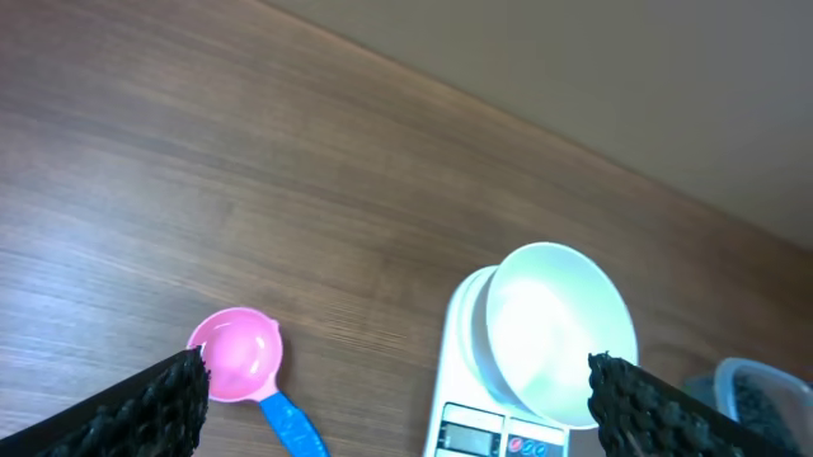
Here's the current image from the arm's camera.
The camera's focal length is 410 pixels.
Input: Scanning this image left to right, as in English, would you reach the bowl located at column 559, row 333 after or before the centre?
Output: after
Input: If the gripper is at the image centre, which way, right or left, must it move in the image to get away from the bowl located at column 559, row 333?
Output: left
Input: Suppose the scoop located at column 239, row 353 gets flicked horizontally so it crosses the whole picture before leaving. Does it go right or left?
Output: right
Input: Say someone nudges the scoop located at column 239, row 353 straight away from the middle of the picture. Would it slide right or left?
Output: left
